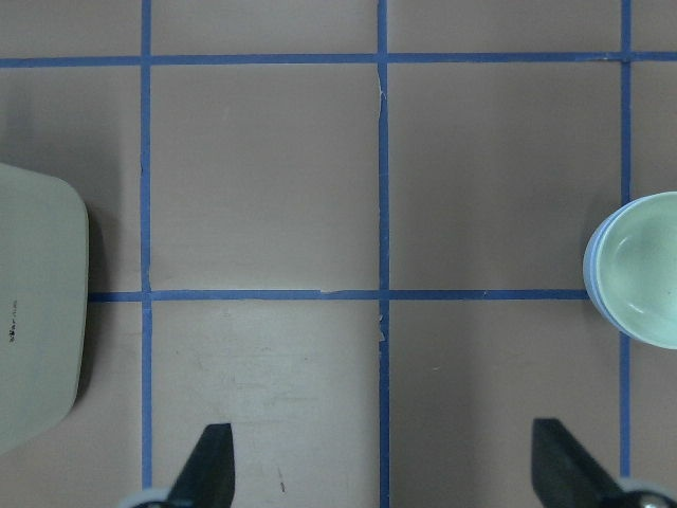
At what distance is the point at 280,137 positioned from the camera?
0.49 metres

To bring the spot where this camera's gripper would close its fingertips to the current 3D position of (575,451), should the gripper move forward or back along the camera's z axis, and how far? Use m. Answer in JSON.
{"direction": "back", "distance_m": 0.037}

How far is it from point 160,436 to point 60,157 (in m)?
0.30

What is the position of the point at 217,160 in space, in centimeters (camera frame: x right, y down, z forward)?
(-12.5, -9.7, 49.6)

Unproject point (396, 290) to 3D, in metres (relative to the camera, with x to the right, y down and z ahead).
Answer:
(0.055, 0.035, 0.493)

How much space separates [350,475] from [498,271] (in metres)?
0.25

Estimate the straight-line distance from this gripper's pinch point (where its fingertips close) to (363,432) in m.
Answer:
0.35

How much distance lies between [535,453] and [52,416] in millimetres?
454

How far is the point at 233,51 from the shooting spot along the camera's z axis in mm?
496

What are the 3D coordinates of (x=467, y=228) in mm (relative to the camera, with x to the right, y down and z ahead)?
(126, -28, 492)

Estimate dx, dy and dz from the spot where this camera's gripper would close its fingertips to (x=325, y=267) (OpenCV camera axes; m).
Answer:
(-0.029, -0.046, 0.334)

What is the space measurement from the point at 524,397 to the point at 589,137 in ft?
0.88

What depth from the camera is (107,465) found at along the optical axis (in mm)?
497

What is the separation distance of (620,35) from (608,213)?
0.18 m

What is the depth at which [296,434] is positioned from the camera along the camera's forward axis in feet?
1.62

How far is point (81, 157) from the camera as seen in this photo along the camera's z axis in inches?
19.61

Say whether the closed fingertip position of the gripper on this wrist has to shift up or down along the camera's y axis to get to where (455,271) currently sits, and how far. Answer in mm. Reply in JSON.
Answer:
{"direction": "up", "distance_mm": 42}

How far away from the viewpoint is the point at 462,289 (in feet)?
1.61

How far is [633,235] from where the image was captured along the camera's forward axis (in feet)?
1.58

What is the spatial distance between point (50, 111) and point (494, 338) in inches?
19.89

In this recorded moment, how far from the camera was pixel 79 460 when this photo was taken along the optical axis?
0.50 meters

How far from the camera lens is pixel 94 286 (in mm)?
497
